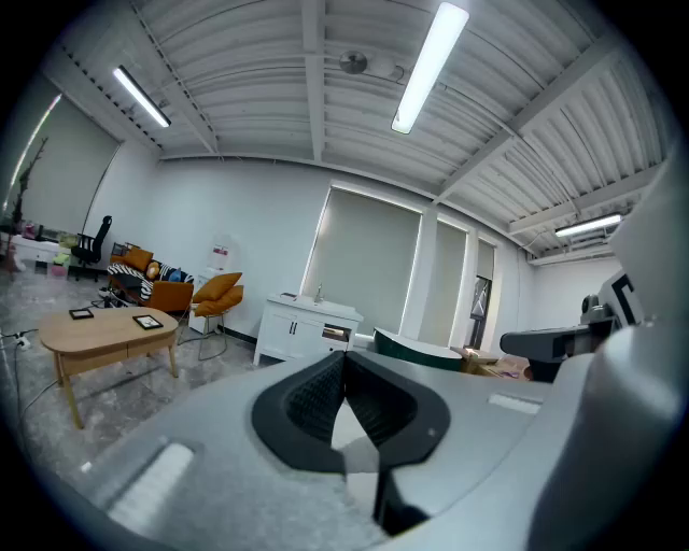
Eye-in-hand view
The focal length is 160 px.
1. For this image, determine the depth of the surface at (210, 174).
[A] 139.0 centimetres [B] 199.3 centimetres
B
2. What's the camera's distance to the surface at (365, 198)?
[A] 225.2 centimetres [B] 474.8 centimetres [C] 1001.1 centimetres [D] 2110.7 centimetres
A
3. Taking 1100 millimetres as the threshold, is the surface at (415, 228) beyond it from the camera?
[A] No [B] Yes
B
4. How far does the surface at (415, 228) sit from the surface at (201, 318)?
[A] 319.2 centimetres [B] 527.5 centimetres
A
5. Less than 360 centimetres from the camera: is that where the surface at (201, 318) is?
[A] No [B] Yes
B
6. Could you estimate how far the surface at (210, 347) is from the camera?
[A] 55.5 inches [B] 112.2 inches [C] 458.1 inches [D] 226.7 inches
A
